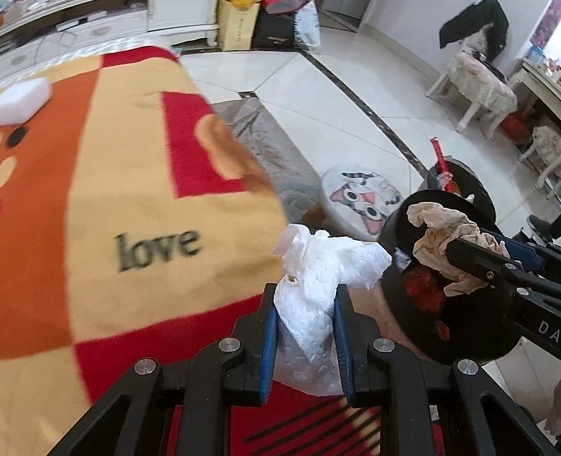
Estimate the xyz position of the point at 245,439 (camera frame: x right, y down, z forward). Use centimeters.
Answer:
(-2.0, 10.6, 11.0)

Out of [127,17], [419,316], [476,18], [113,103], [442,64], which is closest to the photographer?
[419,316]

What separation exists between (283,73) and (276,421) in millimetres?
1577

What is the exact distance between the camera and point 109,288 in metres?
0.138

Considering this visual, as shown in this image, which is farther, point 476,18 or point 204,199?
point 476,18

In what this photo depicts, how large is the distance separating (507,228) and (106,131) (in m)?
1.604

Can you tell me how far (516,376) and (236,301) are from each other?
1092 mm

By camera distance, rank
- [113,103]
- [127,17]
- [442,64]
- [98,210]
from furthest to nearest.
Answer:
[442,64]
[127,17]
[113,103]
[98,210]

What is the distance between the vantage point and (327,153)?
3.401 ft

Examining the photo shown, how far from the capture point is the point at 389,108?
1.441 m

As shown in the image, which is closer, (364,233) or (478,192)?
(364,233)

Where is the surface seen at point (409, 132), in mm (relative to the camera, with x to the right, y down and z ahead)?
(685, -522, 1329)

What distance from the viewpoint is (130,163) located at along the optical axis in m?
0.190

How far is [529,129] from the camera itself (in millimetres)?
1862

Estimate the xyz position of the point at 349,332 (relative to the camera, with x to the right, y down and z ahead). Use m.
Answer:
(0.022, 0.033, 0.083)

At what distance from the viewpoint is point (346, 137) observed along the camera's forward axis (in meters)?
1.134

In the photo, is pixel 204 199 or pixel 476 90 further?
pixel 476 90

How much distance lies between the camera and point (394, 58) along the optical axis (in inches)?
85.47

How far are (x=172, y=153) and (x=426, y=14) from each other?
2.951m

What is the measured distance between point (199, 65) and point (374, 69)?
51.44 inches

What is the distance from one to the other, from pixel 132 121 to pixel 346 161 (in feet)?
3.004

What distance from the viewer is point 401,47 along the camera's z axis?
2225 mm

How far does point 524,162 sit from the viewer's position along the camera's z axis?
170.7 centimetres
